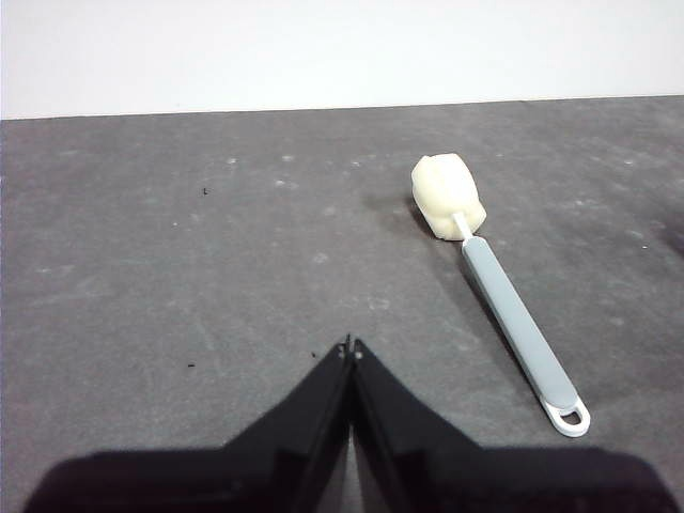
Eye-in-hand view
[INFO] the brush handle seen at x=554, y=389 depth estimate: 26.5 cm
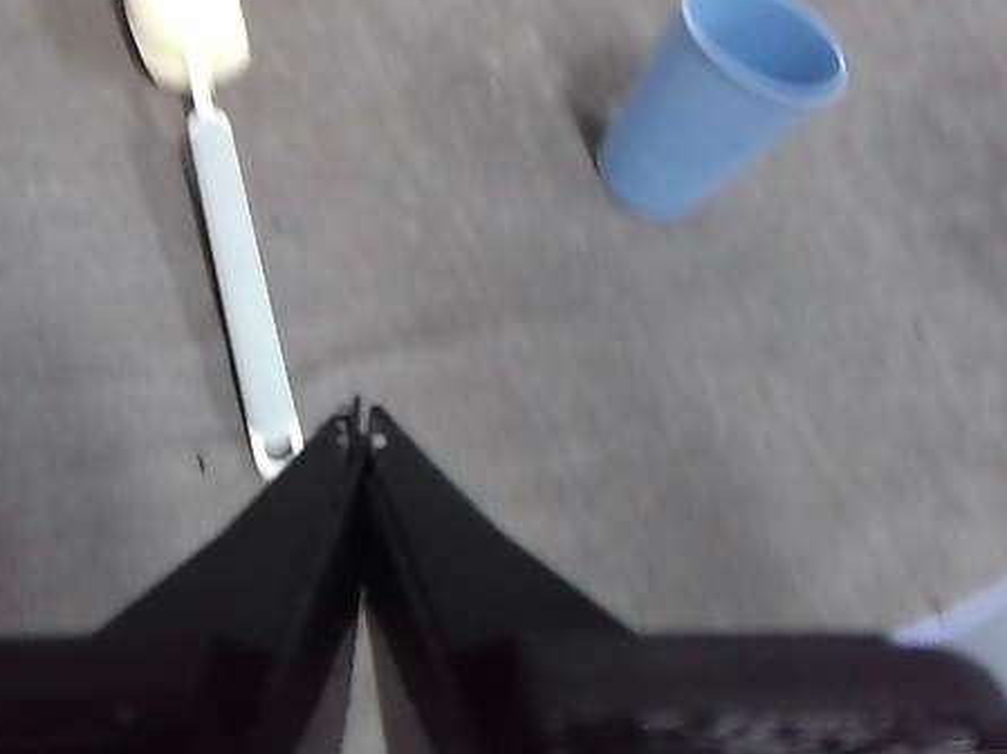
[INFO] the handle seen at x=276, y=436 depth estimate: 37.7 cm
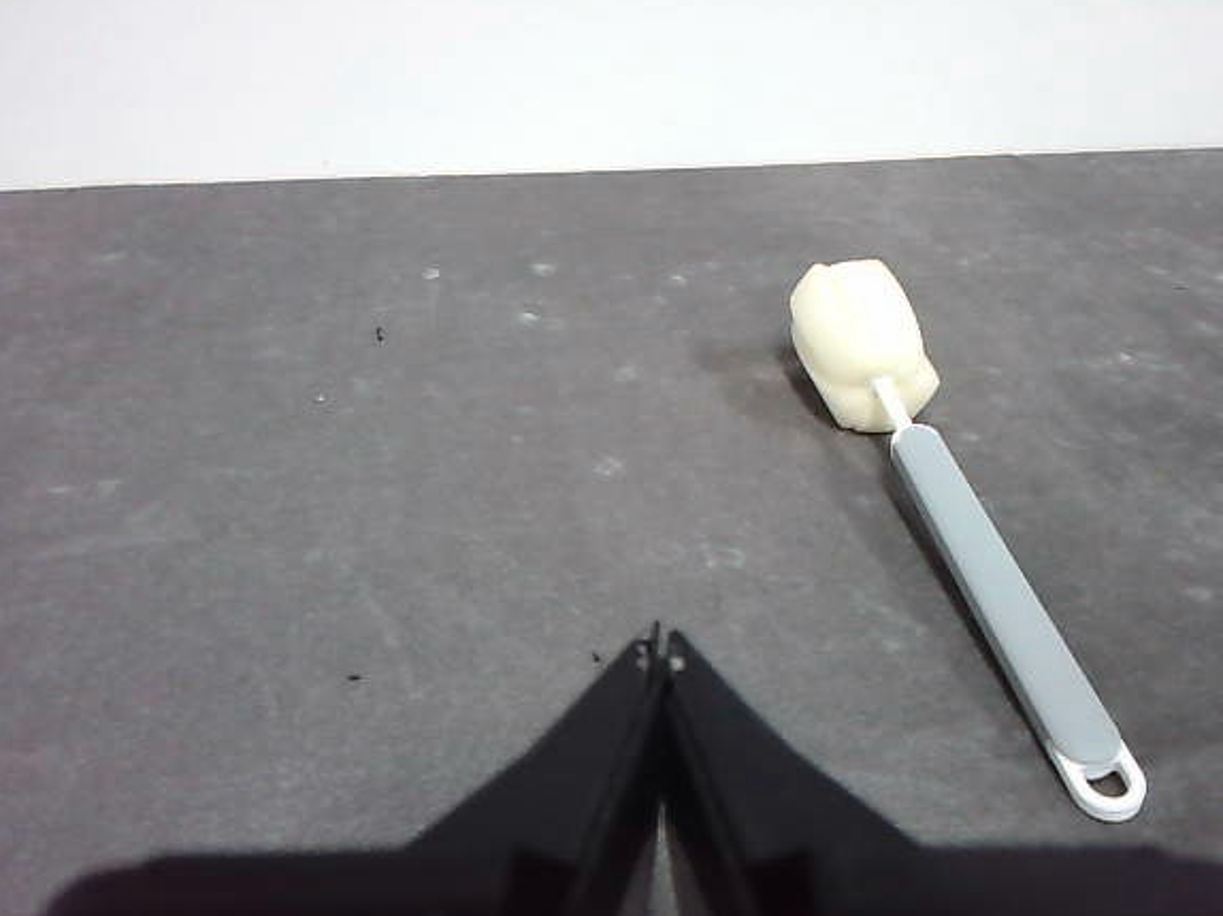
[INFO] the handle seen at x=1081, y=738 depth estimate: 26.3 cm
